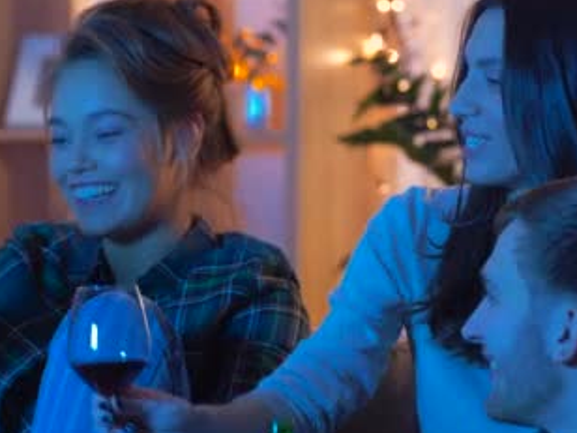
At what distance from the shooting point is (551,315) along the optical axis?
153cm

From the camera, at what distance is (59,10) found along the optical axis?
191 inches

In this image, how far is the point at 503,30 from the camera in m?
2.03

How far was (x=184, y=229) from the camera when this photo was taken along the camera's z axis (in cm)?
243

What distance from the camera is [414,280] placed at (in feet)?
6.99

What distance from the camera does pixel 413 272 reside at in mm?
2133

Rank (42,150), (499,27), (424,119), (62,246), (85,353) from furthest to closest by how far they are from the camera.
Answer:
(42,150)
(424,119)
(62,246)
(499,27)
(85,353)

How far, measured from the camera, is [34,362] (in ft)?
7.82

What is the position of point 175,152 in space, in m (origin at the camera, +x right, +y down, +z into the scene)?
(-0.15, -0.08, 2.41)

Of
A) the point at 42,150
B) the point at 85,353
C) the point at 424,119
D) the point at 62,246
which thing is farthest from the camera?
the point at 42,150

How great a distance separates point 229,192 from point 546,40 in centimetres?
81

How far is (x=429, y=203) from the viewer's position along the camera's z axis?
7.14ft

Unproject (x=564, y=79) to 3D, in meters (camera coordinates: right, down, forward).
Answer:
(0.29, -0.15, 1.98)

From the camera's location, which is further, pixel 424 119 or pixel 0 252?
pixel 424 119

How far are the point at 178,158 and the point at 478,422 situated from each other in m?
0.58

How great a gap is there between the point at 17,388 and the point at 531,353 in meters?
1.01

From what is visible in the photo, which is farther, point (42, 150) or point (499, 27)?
point (42, 150)

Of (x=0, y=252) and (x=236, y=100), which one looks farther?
(x=236, y=100)

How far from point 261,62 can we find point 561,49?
2.54 m

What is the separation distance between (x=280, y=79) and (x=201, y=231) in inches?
87.2

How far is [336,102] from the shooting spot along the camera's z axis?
4.50 m

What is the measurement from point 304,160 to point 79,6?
3.22 feet

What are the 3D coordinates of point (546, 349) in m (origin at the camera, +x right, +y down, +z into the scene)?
(0.21, 0.11, 1.54)
